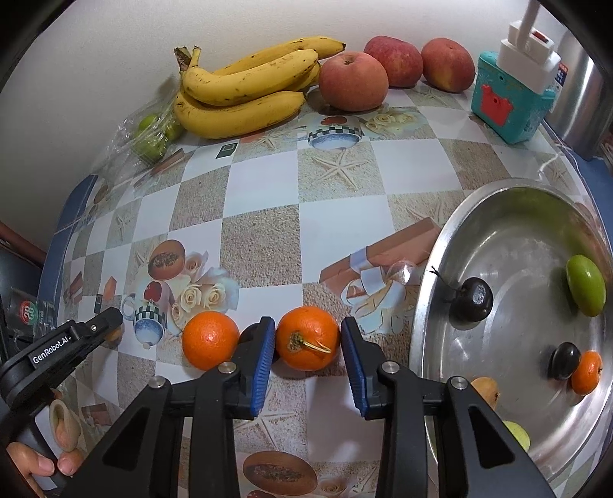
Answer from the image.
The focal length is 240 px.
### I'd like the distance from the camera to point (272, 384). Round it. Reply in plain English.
Relative to the camera, point (272, 384) sits at a depth of 14 cm.

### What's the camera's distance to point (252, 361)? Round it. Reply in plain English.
Seen from the camera, point (252, 361) lies at a depth of 9 cm.

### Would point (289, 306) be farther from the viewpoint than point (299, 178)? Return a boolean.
False

